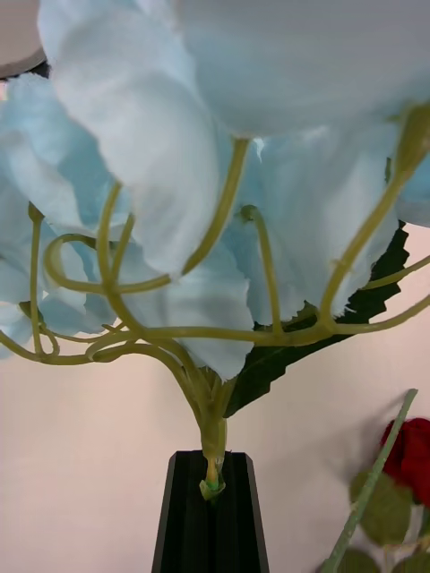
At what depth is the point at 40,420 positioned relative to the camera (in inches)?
9.79

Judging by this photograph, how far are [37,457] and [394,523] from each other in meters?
0.272

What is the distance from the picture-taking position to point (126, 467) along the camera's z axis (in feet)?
0.834

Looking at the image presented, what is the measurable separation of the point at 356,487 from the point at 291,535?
0.205ft

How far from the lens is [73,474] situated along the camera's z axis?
0.247m

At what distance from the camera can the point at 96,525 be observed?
0.244 meters

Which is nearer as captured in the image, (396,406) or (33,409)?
(33,409)

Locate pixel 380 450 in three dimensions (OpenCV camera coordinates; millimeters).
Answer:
(140, 138, 293)

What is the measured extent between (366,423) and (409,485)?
0.169 feet

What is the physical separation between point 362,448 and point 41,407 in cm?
25.6

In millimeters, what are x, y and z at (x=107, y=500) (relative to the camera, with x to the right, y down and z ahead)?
(-75, 153, 248)

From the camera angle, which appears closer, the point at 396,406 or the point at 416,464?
the point at 416,464

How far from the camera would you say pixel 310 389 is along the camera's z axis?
292 millimetres

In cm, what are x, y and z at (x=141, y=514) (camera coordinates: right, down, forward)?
(-5.1, 16.4, 25.1)

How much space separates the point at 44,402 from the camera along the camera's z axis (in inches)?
9.90

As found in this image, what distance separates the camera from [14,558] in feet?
0.758

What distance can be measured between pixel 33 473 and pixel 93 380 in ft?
0.239

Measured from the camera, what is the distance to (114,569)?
0.241m

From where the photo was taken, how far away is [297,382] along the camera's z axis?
291mm

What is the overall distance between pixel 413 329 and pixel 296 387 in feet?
0.418
